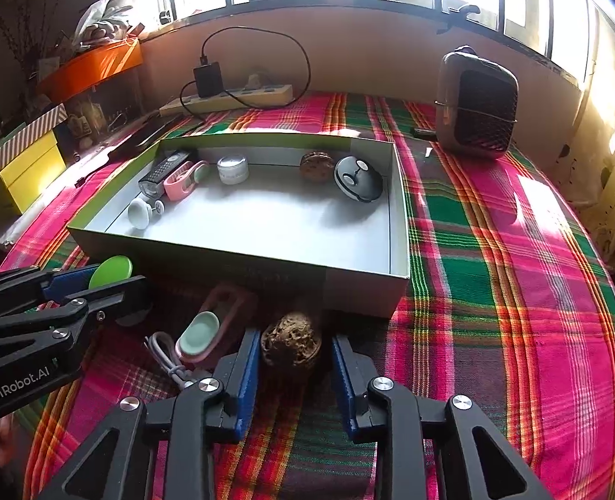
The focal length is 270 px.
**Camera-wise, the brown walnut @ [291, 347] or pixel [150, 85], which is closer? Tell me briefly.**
That's the brown walnut @ [291, 347].

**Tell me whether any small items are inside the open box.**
Yes, there are several small items inside the box.

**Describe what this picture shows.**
Black and blue robot gripper fingers are around a wrinkly brown object on a colourful plaid cloth, in front of an open box holding small items.

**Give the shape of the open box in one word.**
Rectangular

